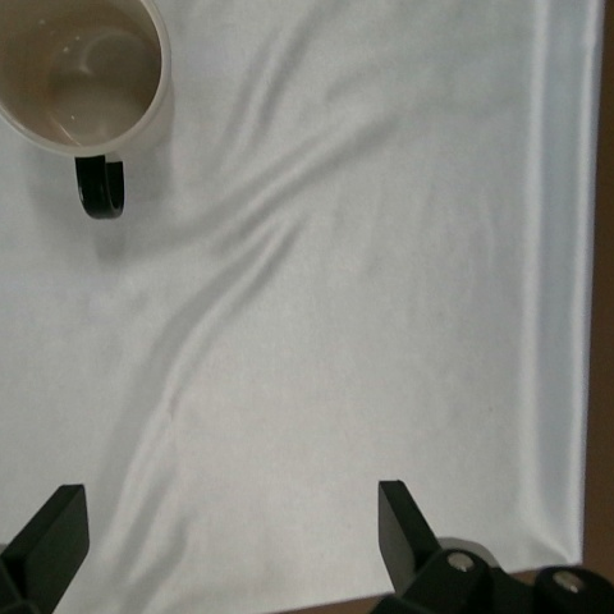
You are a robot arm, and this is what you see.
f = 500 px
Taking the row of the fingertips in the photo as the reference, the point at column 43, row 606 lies below it.
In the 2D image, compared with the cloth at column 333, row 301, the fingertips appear lower.
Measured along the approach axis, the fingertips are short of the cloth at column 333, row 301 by 21 centimetres.
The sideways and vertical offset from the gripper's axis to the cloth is 6 centimetres right and 4 centimetres up.
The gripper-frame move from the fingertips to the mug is 11 centimetres left, 19 centimetres up and 17 centimetres forward.
